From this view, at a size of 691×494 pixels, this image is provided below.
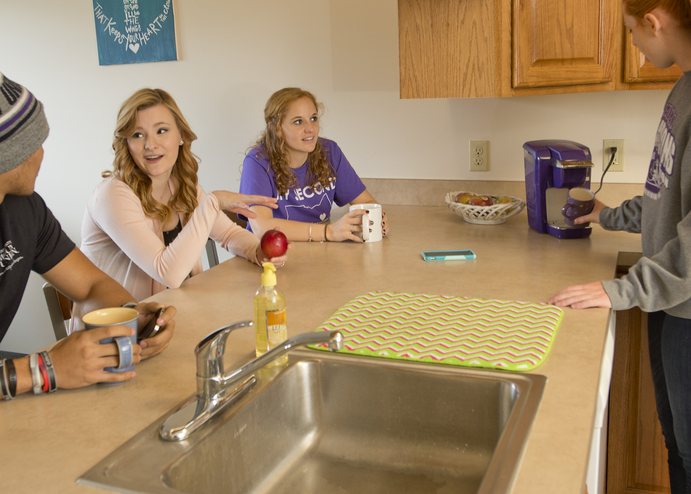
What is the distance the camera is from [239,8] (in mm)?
2994

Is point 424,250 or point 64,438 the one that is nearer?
point 64,438

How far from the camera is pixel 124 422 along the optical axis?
3.53ft

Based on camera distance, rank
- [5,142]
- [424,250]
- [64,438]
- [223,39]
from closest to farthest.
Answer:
1. [64,438]
2. [5,142]
3. [424,250]
4. [223,39]

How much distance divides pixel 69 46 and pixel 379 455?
283 cm

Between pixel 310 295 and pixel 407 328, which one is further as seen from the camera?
pixel 310 295

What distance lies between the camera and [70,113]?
3404 mm

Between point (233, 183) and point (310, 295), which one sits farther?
point (233, 183)

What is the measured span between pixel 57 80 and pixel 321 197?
65.5 inches

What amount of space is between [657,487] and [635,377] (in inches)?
14.0

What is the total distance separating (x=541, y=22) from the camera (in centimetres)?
225

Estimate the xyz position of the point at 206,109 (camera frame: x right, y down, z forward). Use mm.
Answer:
(-636, -628, 3158)

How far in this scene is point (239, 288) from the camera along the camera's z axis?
1.80m

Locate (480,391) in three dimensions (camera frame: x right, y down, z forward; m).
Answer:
(0.23, 0.24, 1.21)

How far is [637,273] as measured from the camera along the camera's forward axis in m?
1.51

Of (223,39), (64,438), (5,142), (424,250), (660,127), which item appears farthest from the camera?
(223,39)

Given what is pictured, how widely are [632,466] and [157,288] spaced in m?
1.54

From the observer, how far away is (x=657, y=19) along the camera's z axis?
1.53 m

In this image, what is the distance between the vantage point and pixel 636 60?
7.21 feet

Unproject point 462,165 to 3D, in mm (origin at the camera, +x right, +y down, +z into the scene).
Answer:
(463, -327, 2811)

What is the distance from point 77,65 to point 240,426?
2.76m

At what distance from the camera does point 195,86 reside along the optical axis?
124 inches

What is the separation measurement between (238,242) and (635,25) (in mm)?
1211
